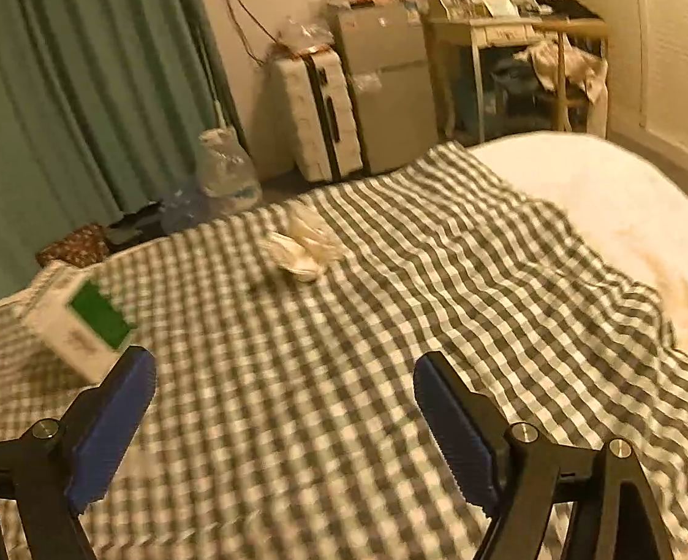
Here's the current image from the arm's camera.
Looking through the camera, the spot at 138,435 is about 10 inches away.
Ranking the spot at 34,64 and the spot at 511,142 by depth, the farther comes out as the spot at 34,64.
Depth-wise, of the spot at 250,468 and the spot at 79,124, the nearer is the spot at 250,468.
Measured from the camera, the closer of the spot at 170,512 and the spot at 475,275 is the spot at 170,512.
